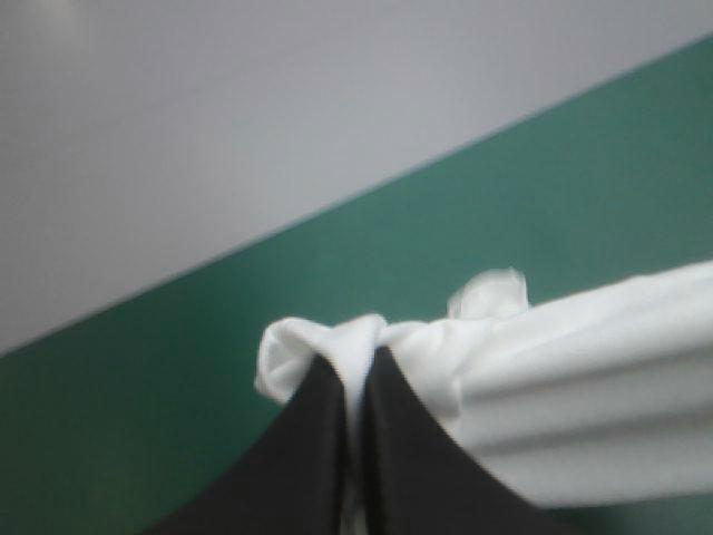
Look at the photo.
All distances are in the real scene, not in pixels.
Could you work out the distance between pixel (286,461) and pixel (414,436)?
1.9 cm
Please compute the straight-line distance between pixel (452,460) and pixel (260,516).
2.8 cm
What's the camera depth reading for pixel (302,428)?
8.4 cm
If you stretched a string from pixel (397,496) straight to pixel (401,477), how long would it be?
0.5 cm
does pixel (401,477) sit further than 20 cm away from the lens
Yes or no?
no
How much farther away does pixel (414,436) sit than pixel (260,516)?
2.0 cm
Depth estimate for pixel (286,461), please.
7.4 cm
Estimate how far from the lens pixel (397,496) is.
6.6 cm
